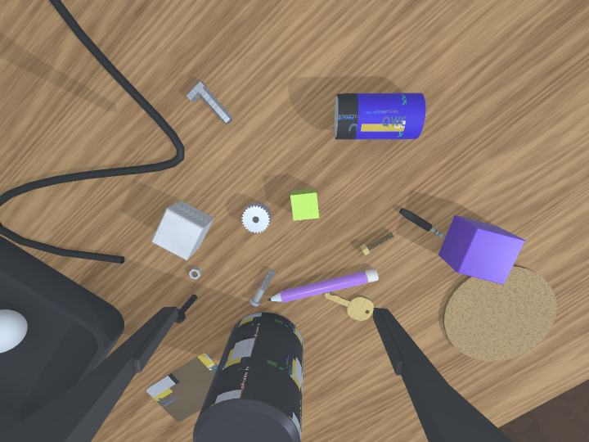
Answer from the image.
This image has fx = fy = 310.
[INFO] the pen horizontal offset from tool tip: Right by 1.4 inches
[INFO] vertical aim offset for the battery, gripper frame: Up by 3.4 inches
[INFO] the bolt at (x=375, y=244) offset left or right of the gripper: Right by 3.0 inches
